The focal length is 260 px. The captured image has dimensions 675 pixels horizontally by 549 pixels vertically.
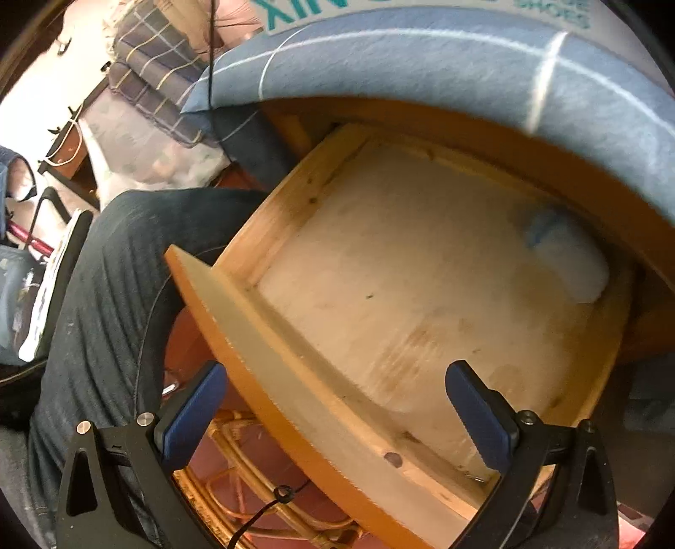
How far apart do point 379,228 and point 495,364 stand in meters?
0.17

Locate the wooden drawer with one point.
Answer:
(270,346)

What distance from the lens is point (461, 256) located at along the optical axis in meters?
0.21

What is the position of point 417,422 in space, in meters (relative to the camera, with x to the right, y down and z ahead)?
(0.067, 0.113, 0.190)

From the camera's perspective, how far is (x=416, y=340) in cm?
21.2

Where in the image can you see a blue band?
[568, 262]

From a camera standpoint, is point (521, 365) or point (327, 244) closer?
point (521, 365)

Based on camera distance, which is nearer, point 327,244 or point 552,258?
point 552,258

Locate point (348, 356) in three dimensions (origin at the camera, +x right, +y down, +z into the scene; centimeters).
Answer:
(1.1, 6.3, 23.3)

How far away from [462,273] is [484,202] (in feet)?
0.26

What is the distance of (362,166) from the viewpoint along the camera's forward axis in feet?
0.95

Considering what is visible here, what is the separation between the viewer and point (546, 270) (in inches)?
6.92

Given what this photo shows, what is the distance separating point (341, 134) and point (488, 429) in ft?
1.04

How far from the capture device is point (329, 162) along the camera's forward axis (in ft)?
0.94

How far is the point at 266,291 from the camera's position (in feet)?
0.95

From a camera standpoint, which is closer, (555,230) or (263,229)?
(555,230)

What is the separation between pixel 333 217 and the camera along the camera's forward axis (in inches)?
11.09

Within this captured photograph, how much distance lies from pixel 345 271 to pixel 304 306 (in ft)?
0.18

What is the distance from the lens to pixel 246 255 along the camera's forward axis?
28.3cm
